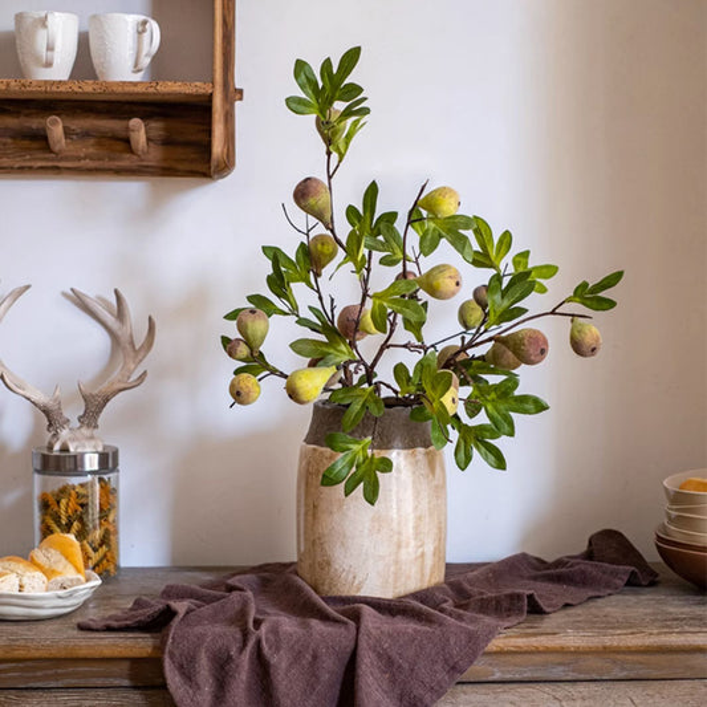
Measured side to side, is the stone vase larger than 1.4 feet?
No.

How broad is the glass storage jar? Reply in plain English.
Around 0.4 feet across.

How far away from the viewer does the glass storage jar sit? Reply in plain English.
It's 6.8 feet away.

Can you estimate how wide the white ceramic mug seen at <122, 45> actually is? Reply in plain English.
It's about 0.3 feet across.

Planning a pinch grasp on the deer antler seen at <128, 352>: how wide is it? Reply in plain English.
I'd say 0.3 feet.

